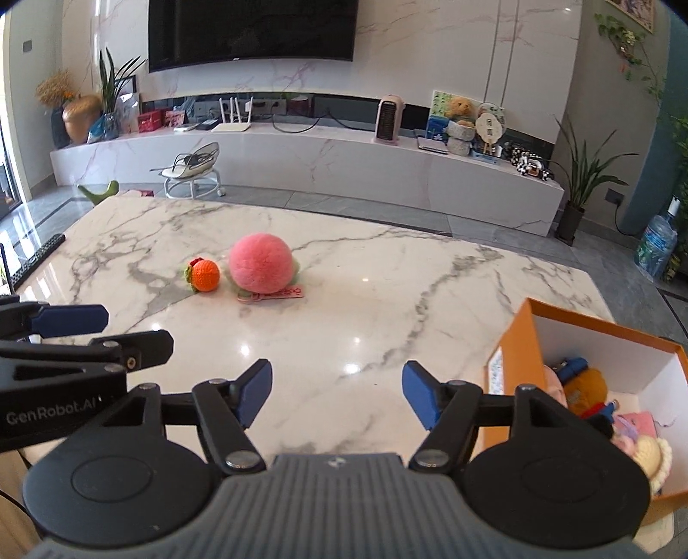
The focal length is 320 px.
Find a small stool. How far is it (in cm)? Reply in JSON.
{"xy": [194, 172], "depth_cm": 133.5}
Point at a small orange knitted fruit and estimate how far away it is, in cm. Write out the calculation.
Pixel: (204, 275)
Edge pixels: (202, 257), (202, 292)
Size in the image = 292 - 257 = 35 px
True size ≈ 4.6 cm
Depth = focal length * true size / size in the image = 320 * 4.6 / 35 = 42.1 cm
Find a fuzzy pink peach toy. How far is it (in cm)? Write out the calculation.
Pixel: (261, 268)
Edge pixels: (229, 271), (292, 256)
Size in the image = sqrt((292 - 229)^2 + (271 - 256)^2) = 65 px
True size ≈ 8.1 cm
Depth = focal length * true size / size in the image = 320 * 8.1 / 65 = 39.9 cm
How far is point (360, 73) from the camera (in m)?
1.39
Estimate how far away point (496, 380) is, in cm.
30.2
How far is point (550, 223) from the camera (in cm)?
147.4
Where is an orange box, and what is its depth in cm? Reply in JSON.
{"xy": [602, 387], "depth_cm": 26.0}
